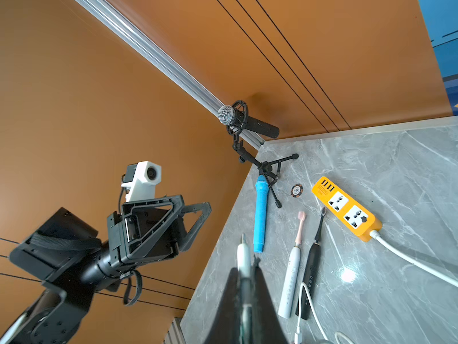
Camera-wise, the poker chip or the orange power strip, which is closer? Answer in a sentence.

The orange power strip is the nearer one.

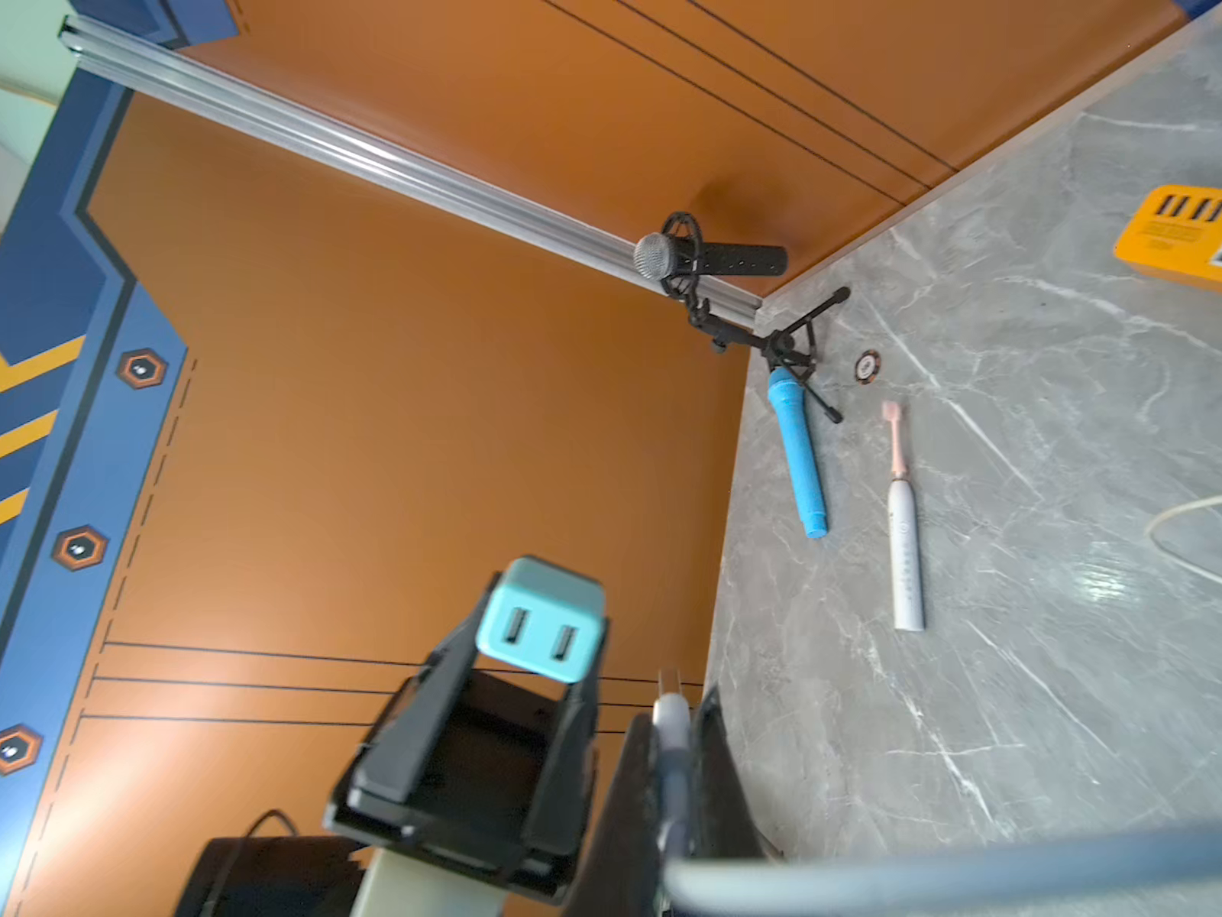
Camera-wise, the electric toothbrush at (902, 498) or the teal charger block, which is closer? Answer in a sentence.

The teal charger block is the nearer one.

